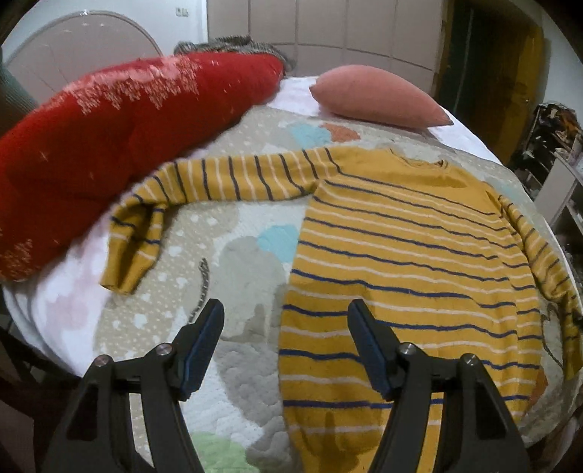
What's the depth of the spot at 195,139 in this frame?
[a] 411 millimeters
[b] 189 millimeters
[a]
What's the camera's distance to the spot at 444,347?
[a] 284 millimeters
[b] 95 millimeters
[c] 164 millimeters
[c]
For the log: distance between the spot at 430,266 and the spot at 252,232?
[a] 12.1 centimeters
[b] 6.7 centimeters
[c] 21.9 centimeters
[c]
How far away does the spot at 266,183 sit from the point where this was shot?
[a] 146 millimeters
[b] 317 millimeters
[b]
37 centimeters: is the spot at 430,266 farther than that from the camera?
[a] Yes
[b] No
[b]
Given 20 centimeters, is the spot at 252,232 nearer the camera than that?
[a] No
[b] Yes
[a]
